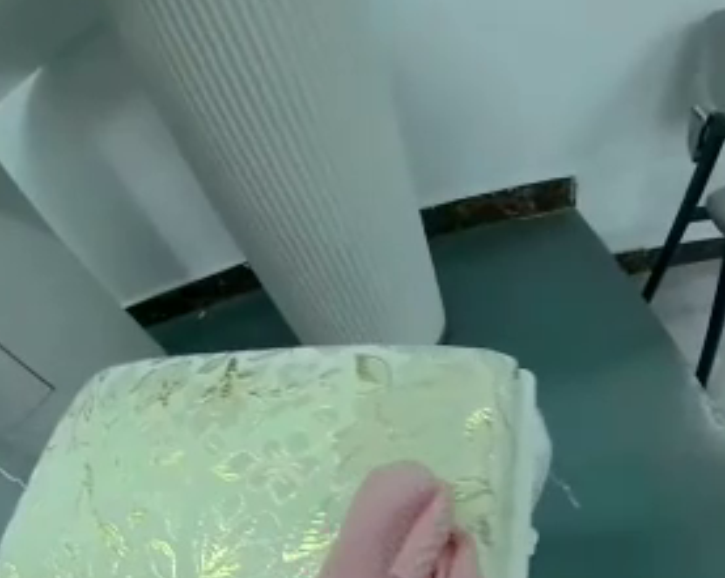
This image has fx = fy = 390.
Which one is more distant from the lens: the seat at pixel 226,511 or the surface at 603,168? Use a full sentence.
Comparing the surface at 603,168 and the seat at pixel 226,511, the more distant object is the surface at 603,168.
Compared with the surface at 673,323, is the surface at 475,521 closer to the camera? Write 1 for yes and 0 for no.
1
What is the Euclidean distance between the surface at 126,270 and the seat at pixel 226,511? Use a full sentence.
The surface at 126,270 and the seat at pixel 226,511 are 1131 millimetres apart.
Is the surface at 229,328 out past 2000 millimetres from the camera? Write 1 for yes and 0 for no.
0
